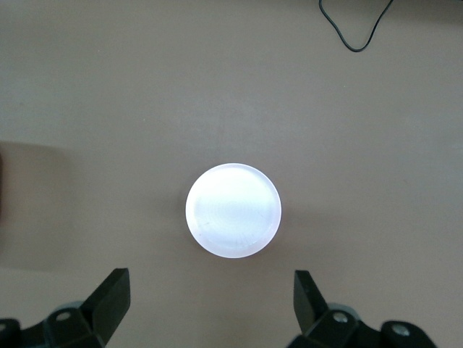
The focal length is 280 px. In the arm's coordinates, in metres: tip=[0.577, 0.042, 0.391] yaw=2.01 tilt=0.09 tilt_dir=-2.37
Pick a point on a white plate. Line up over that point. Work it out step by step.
White plate: at (234, 204)
Spot straight below the gripper: (232, 199)
Gap right in the picture ≈ 0.003 m
Gap up in the picture ≈ -0.010 m
Picture right, in the arm's axes = (cos(yaw), sin(yaw)) = (cos(2.01), sin(2.01)) = (-0.425, 0.905)
Picture up, in the arm's axes = (-sin(yaw), cos(yaw)) = (-0.905, -0.425)
Move = gap right × picture right + gap up × picture up = 0.003 × (-0.425, 0.905) + (-0.010) × (-0.905, -0.425) = (0.008, 0.007) m
Goal = tip + move = (0.577, 0.042) + (0.008, 0.007) = (0.585, 0.049) m
Distance to move = √(0.008² + 0.007²) = 0.011 m
Lined up already (within 0.02 m)? 0.011 < 0.02, so yes
